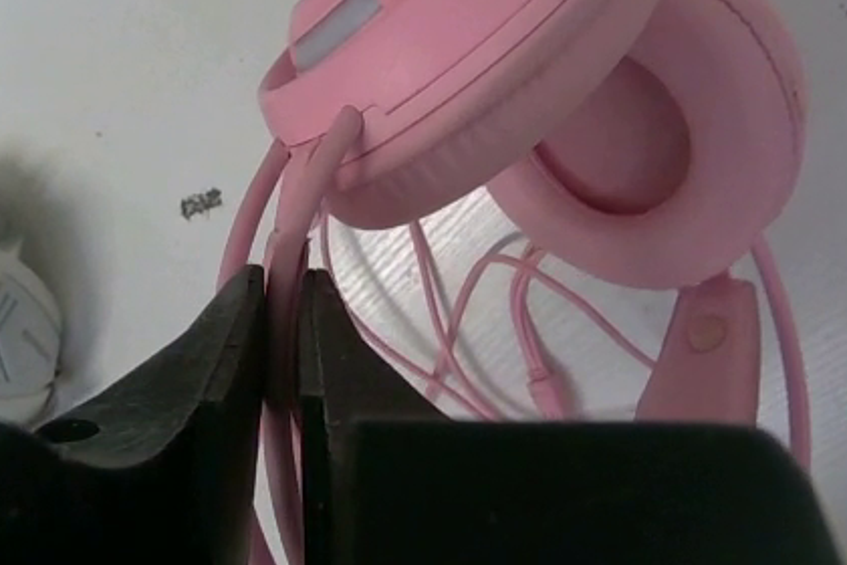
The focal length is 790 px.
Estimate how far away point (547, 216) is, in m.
0.237
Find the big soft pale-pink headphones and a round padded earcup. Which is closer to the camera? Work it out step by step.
Big soft pale-pink headphones: at (523, 41), depth ≈ 13.4 cm
Round padded earcup: at (599, 198), depth ≈ 23.5 cm
Depths: 13.4 < 23.5
Closer to the camera: big soft pale-pink headphones
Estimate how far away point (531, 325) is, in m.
0.372
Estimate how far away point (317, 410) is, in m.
0.083
